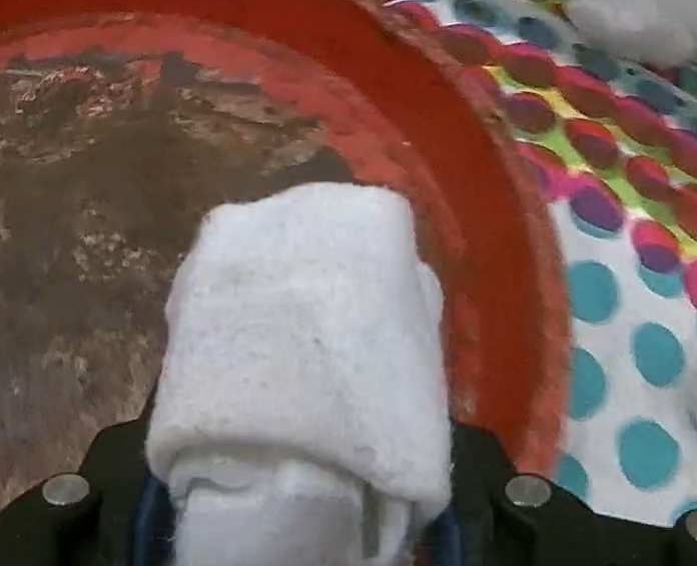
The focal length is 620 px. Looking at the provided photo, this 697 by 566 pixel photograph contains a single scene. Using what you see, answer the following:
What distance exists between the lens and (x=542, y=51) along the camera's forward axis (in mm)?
278

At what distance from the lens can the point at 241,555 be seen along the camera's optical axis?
2.96 inches

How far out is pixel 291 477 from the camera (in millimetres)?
78

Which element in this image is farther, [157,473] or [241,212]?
[241,212]

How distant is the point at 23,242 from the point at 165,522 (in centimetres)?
14.8

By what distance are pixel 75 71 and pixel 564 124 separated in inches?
8.55

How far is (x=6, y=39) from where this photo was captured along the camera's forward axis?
245 mm

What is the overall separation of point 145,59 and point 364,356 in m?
0.212

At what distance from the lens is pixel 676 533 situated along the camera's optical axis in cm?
7.4

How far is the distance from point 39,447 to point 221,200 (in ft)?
0.343

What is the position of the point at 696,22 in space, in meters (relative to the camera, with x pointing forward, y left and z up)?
(0.279, -0.197, 0.136)

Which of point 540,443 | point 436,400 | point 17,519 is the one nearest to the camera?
point 17,519

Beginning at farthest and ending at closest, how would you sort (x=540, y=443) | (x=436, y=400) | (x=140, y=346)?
1. (x=140, y=346)
2. (x=540, y=443)
3. (x=436, y=400)

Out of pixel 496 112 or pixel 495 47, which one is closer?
pixel 496 112

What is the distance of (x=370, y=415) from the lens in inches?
3.25

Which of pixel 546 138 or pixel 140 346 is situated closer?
pixel 140 346

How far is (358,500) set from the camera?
8.0 centimetres

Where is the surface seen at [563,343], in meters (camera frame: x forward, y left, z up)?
(0.154, -0.056, -0.017)

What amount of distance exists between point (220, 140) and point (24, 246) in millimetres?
84

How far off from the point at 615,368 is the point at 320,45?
171 millimetres

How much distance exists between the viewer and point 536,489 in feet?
0.275

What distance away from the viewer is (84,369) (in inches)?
6.86

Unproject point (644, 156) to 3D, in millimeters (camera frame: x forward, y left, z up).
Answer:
(248, -133, 52)
